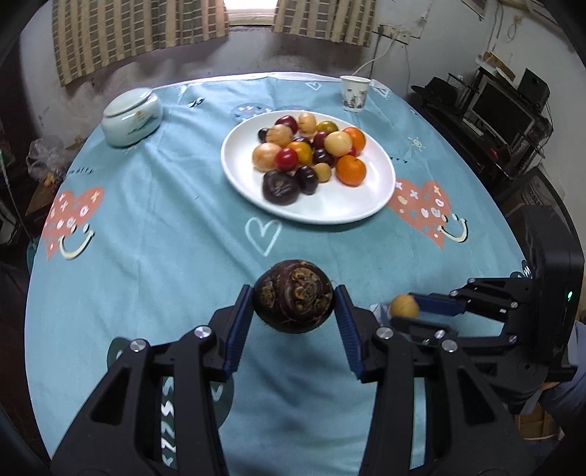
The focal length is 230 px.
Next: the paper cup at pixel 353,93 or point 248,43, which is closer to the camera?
paper cup at pixel 353,93
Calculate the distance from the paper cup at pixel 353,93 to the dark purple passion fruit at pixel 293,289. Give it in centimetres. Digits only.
48.8
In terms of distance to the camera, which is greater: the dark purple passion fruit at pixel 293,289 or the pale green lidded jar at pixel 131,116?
pale green lidded jar
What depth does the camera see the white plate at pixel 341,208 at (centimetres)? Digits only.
28.7
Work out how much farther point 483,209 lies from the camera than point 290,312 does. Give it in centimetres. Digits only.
23.4
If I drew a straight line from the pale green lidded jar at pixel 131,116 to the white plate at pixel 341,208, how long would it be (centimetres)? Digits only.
39.3
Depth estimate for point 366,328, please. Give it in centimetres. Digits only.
8.2
